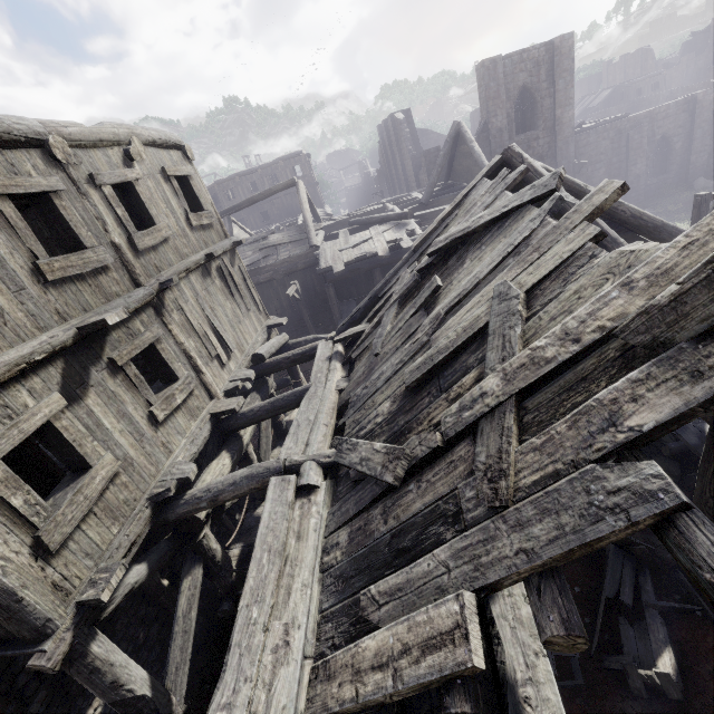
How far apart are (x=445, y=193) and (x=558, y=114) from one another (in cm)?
1232

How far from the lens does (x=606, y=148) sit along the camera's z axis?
26.3 metres

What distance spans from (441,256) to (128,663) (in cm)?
768

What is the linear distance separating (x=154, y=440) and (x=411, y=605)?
17.5 ft

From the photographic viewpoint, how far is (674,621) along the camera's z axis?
6477 mm

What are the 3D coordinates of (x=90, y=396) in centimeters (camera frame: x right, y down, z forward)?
(-399, 59, 535)

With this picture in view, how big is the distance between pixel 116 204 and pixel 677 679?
491 inches

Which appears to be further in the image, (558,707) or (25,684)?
(25,684)

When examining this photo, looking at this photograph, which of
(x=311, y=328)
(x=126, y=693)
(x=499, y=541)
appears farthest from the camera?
(x=311, y=328)

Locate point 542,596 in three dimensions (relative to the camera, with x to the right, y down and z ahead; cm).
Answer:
(103, 133, 198)

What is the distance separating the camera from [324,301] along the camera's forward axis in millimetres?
19016

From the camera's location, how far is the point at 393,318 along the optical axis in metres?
6.66

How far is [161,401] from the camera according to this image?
6500 millimetres

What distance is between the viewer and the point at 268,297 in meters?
18.7

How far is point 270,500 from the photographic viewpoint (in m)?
4.85

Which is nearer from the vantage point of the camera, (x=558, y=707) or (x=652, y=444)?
(x=558, y=707)

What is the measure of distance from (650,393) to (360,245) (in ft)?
50.0

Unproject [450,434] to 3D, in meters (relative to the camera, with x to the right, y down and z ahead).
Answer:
(0.84, 0.70, 3.23)

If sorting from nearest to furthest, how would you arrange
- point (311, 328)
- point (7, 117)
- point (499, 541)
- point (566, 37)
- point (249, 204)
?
point (499, 541) < point (7, 117) < point (311, 328) < point (249, 204) < point (566, 37)

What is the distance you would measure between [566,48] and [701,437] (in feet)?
90.7

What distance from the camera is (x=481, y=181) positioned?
279 inches

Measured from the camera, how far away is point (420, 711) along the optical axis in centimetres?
269

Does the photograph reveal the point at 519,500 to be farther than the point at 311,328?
No
